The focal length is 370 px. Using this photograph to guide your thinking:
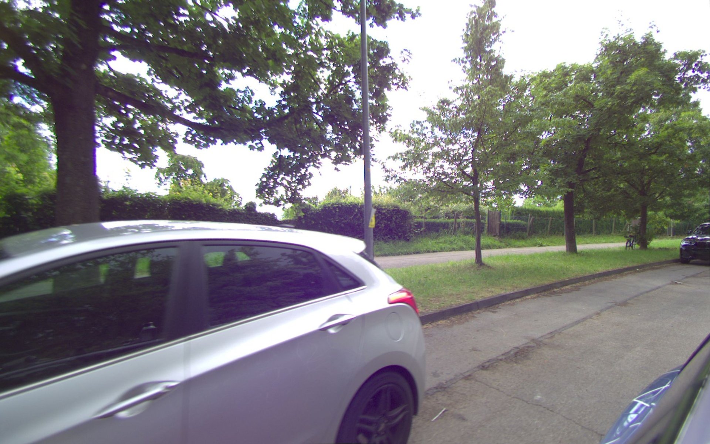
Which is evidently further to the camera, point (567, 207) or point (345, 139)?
point (567, 207)

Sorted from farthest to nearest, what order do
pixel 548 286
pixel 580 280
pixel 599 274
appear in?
1. pixel 599 274
2. pixel 580 280
3. pixel 548 286

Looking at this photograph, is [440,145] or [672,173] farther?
[672,173]

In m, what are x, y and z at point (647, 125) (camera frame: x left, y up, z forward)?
(-13.96, 4.16, 17.25)

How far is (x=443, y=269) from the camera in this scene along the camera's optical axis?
1011 cm

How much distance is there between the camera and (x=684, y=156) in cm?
1381

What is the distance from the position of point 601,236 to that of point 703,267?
65.0 feet

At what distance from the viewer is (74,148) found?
468 cm

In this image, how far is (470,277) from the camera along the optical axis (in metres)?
8.43

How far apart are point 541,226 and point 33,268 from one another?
99.8 ft

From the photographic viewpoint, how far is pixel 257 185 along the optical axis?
7959 millimetres

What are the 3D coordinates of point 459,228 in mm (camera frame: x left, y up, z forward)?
(-6675, -599, 22460)

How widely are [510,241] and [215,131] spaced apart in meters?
21.7

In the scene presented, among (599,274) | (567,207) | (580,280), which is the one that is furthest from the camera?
(567,207)

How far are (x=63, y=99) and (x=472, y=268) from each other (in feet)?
31.1

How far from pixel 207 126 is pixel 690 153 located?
691 inches

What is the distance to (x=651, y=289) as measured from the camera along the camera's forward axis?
8.25m

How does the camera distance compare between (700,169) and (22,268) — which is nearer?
(22,268)

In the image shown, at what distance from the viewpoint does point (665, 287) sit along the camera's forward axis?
8.55 m

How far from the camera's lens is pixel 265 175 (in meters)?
8.27

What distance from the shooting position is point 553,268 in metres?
10.3

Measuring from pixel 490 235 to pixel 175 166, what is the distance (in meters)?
20.0

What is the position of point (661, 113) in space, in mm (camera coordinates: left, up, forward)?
(-14147, 4552, 16673)
